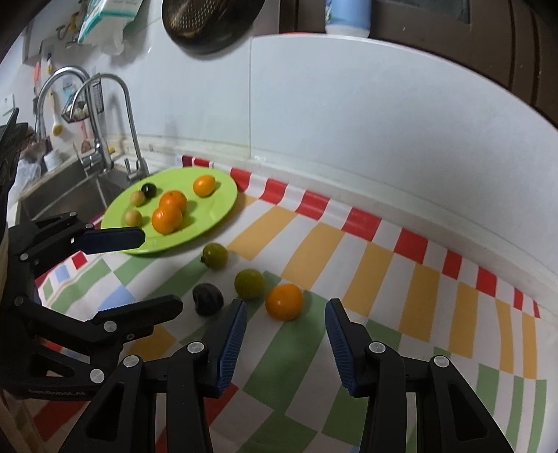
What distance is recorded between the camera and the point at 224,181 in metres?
0.35

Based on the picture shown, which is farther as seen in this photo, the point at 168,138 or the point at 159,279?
the point at 168,138

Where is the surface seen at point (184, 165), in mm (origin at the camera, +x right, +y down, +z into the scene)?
(-192, -127, 423)

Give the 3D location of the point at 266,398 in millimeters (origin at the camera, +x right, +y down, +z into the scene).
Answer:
(-10, 127, 133)

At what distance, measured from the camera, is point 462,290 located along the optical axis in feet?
0.68

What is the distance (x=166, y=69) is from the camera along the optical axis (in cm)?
33.6

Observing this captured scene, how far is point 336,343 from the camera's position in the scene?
0.09 meters

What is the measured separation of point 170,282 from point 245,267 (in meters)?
0.08

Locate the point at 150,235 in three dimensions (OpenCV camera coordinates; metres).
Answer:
(-0.169, 0.010, 0.264)

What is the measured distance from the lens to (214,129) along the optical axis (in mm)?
369

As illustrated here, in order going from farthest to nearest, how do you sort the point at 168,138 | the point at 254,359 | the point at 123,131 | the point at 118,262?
the point at 123,131
the point at 168,138
the point at 118,262
the point at 254,359

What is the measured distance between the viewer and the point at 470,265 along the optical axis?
22.3cm

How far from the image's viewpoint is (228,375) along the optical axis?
0.07m

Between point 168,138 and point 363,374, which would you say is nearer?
point 363,374

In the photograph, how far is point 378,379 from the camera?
0.179ft

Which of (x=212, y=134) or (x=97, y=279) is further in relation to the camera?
(x=212, y=134)

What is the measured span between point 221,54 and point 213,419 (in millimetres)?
445

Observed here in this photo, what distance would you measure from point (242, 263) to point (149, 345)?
0.429ft

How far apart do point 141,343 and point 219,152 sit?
1.075ft

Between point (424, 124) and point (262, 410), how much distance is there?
1.054 feet

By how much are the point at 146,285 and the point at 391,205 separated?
1.015ft

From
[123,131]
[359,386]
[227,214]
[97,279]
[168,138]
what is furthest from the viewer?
[123,131]

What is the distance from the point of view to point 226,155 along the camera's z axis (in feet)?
1.23
